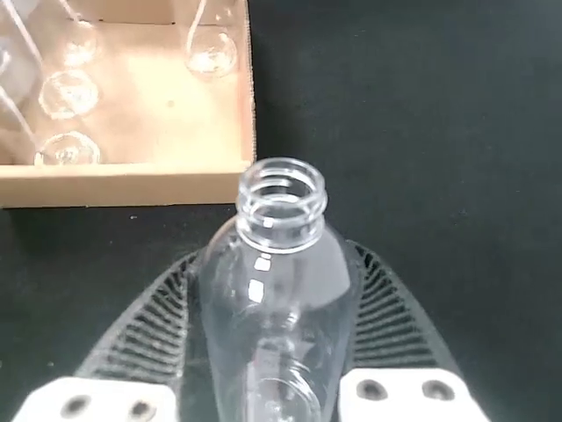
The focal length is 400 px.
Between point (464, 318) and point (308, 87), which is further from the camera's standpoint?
point (308, 87)

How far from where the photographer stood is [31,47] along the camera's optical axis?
10.75 inches

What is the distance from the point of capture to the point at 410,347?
0.09m

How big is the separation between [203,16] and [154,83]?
5.8 cm

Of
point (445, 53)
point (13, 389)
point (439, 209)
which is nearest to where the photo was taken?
point (13, 389)

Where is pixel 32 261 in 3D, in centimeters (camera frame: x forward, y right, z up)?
(23.9, -14.5, -3.3)

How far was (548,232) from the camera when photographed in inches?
10.37

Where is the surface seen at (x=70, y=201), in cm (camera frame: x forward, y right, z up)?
(24.4, -12.5, 0.3)

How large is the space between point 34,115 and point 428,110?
275mm

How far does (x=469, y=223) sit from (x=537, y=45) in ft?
0.57

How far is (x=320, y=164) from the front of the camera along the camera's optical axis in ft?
0.90

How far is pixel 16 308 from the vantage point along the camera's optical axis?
0.23 metres

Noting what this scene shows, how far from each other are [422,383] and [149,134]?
0.24 metres

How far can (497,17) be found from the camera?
0.33 meters

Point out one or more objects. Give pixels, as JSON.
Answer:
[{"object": "open bottle", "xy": [281, 221]}]

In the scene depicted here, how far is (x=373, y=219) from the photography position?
26.1 cm

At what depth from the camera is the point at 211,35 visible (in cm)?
29.8

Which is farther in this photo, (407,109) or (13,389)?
(407,109)
